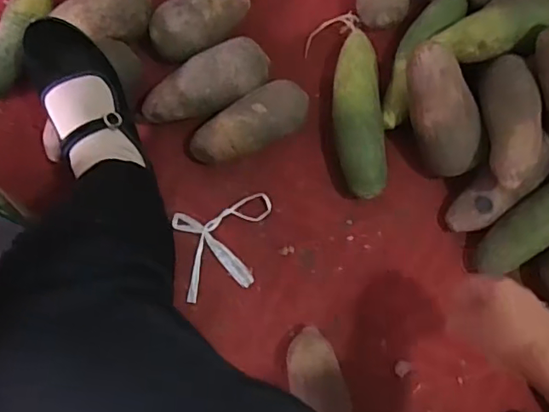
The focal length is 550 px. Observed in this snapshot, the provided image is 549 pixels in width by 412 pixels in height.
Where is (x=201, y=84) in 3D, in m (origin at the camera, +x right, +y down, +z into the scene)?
(-0.089, -0.147, 0.657)

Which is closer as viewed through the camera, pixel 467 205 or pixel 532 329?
pixel 532 329

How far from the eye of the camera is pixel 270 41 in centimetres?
72.8

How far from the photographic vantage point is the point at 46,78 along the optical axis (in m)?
0.60

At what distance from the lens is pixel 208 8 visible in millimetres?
686

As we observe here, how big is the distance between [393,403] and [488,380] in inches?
4.44

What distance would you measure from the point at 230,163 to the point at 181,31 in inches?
6.84

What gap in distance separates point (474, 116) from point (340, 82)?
0.16 metres

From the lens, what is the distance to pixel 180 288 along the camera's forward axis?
653 millimetres

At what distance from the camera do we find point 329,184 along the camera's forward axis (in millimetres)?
703

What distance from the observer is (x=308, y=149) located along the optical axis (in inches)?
27.72

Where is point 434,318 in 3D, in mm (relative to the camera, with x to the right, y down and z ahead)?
(192, 136, 671)

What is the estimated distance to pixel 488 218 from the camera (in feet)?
2.17

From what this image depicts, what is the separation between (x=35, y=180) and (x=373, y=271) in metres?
0.46

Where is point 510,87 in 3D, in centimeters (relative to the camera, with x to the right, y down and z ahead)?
(25.9, -13.1, 61.8)

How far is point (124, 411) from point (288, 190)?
0.43 metres

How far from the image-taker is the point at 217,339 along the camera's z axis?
0.65m

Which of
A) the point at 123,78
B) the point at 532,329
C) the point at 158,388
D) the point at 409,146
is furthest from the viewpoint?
the point at 409,146

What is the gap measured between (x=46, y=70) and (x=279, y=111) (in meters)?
0.27

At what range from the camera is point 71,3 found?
682 mm

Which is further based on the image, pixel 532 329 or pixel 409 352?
pixel 409 352

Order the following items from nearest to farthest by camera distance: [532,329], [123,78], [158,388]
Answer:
[158,388], [532,329], [123,78]

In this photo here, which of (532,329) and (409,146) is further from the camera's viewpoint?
(409,146)
